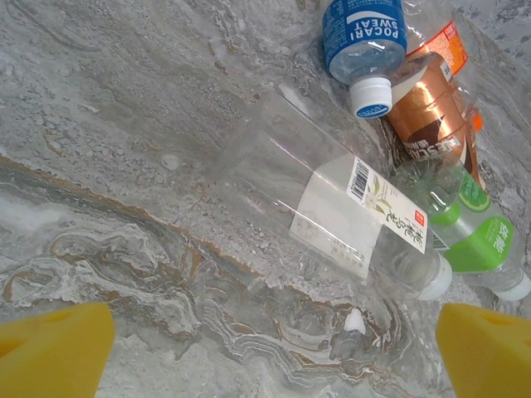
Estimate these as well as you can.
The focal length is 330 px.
<question>If you faced the camera, which of your ears, left or right, would be farther from the blue-labelled bottle at (363, 31)?
(A) left
(B) right</question>
<answer>B</answer>
<question>Shifting the gripper to the camera's right: is that moving closer to the blue-labelled bottle at (363, 31)?
(A) no
(B) yes</question>
<answer>B</answer>
